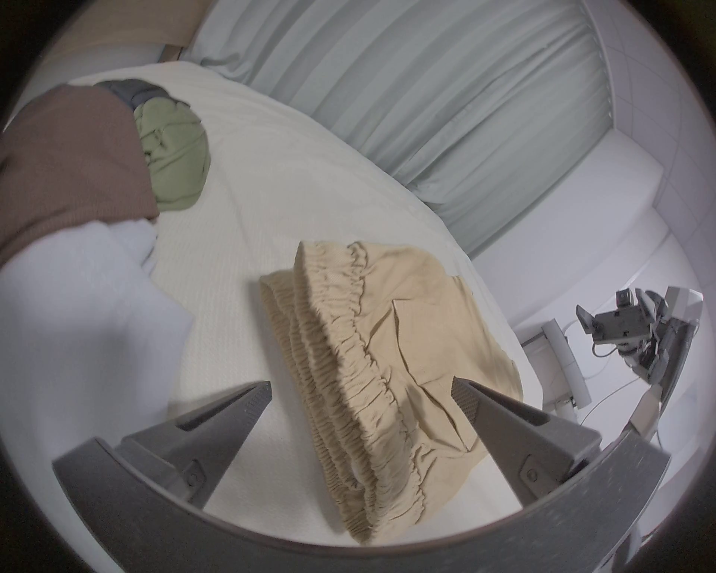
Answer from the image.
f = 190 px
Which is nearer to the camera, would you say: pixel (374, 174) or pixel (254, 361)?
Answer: Pixel (254, 361).
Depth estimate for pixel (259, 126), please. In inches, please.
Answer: 11.2 in.
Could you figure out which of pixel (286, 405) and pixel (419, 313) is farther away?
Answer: Pixel (419, 313).
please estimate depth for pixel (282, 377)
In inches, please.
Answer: 3.9 in.
